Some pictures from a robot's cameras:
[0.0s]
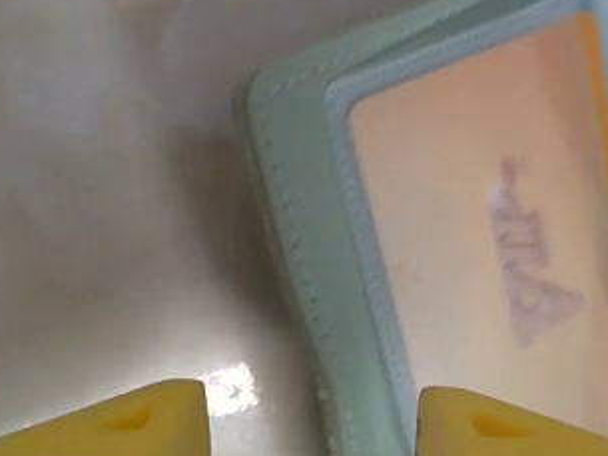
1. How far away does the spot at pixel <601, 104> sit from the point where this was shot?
14.0 centimeters
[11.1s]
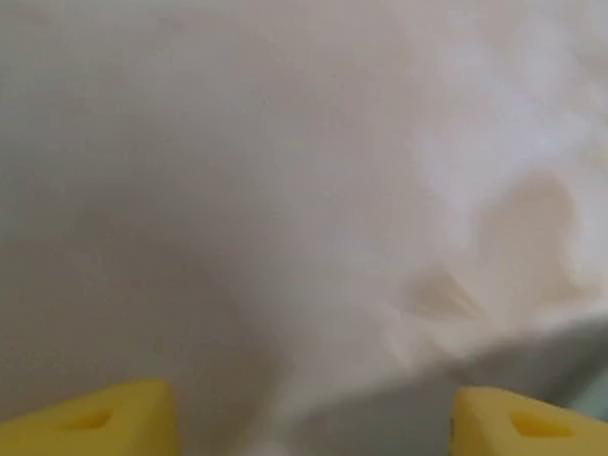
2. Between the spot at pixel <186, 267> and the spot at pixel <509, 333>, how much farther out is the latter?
3.0 centimeters
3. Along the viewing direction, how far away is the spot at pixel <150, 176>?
9.8 centimeters
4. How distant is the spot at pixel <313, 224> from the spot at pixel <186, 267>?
2.0 centimeters
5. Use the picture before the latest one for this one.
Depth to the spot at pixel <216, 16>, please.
11.6 centimeters
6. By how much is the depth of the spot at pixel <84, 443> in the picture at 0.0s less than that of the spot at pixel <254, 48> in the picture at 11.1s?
2.7 centimeters
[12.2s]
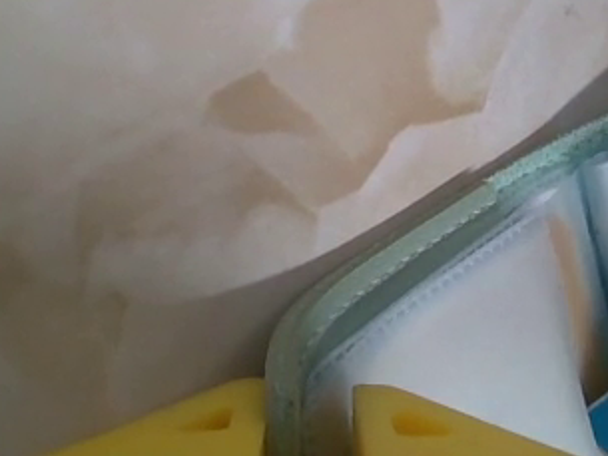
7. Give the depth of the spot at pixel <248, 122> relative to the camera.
9.5 centimeters
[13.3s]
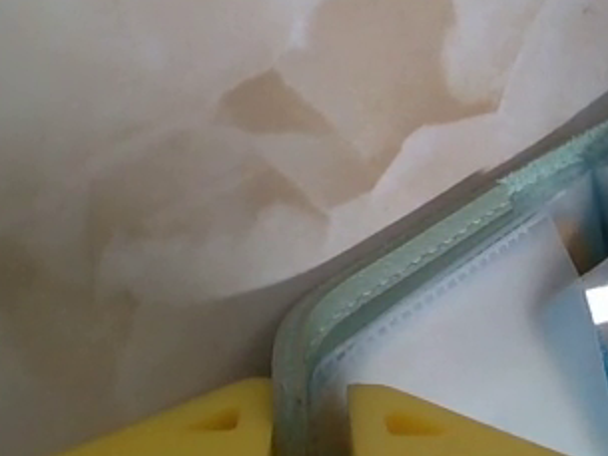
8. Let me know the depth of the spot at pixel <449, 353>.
10.9 centimeters
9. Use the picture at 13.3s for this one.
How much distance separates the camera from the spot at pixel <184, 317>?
9.1 centimeters
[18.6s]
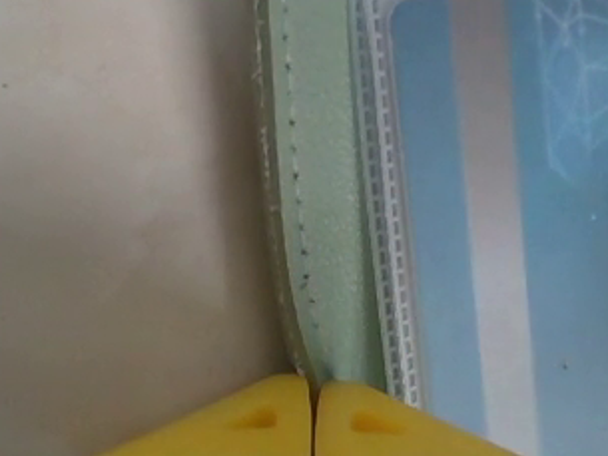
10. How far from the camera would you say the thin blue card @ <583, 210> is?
10.4 centimeters
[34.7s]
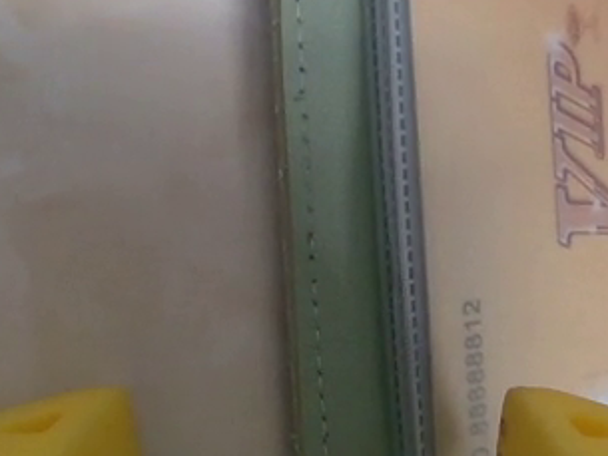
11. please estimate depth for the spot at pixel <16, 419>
8.2 centimeters
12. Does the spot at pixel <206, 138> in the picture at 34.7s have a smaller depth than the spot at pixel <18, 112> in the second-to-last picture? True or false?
false
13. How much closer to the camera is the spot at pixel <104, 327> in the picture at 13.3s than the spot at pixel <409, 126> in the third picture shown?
2.3 centimeters
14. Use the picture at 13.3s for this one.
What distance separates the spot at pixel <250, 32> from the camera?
9.2 centimeters
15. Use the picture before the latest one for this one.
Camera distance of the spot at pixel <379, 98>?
8.6 centimeters
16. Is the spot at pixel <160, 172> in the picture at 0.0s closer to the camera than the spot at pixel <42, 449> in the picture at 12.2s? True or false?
false
